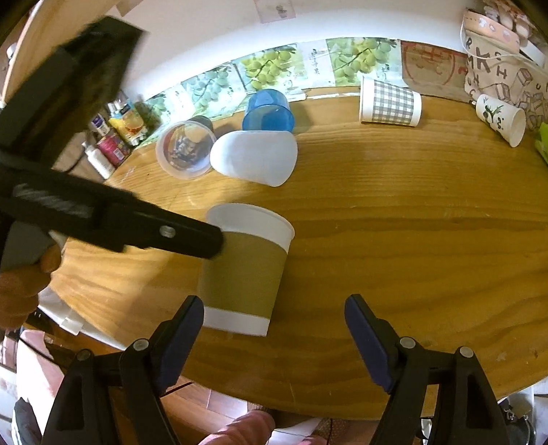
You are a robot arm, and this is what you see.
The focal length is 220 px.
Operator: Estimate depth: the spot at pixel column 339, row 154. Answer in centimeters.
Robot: 26 cm.
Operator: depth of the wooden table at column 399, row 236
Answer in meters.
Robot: 0.17 m.
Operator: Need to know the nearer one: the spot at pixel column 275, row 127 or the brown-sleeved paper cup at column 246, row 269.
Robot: The brown-sleeved paper cup at column 246, row 269.
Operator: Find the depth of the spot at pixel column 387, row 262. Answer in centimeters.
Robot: 16 cm.
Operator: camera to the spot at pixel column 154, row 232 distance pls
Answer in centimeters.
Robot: 10 cm.
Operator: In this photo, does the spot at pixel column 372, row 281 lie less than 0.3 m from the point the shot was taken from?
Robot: Yes.
